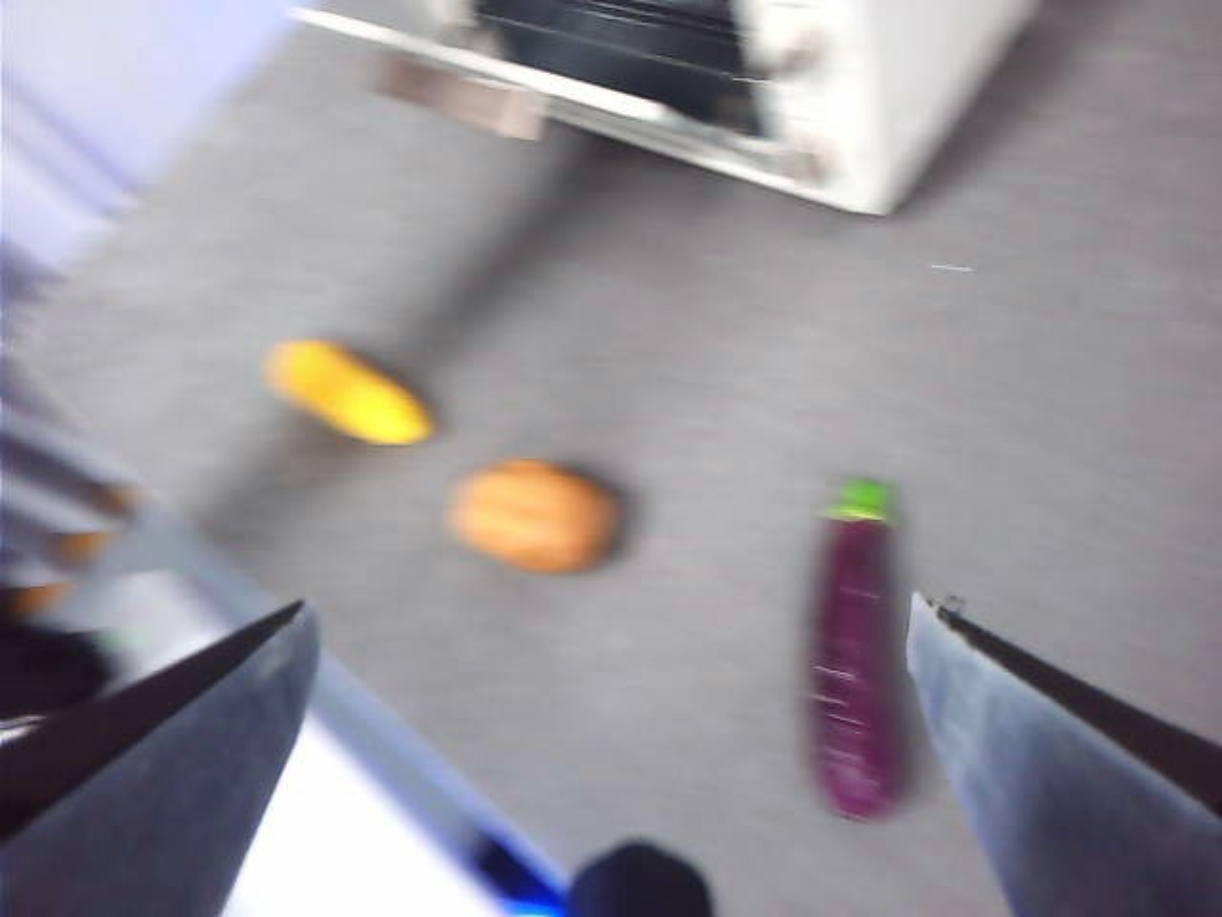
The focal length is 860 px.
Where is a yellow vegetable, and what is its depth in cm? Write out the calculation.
Location: (319, 377)
Opposite edges: (332, 424), (367, 365)
Apparent size = √((367 - 332)² + (424 - 365)²) = 69 px
Physical size ≈ 4.7 cm
Depth = focal length × physical size / apparent size = 860 × 4.7 / 69 = 58.6 cm
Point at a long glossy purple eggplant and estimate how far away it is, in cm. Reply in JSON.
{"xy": [854, 734], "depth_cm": 39.6}
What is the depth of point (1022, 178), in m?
0.525
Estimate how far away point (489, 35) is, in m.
0.617
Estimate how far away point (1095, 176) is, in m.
0.509
